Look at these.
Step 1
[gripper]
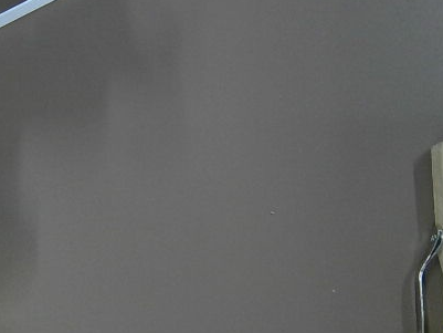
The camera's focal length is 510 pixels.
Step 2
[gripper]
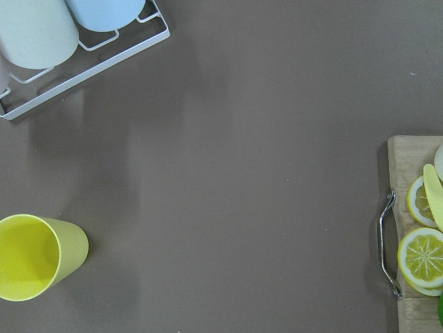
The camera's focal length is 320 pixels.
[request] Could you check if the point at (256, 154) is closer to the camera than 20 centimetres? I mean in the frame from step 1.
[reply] No
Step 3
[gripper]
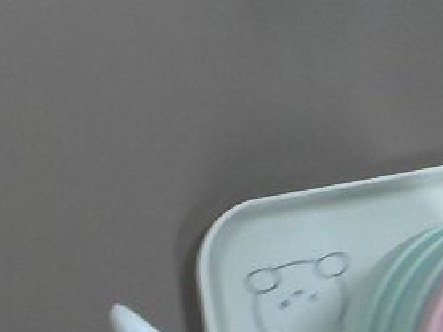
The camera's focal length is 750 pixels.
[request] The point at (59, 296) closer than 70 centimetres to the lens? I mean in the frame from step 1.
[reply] Yes
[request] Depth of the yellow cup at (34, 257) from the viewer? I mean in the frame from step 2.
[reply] 34.7 centimetres
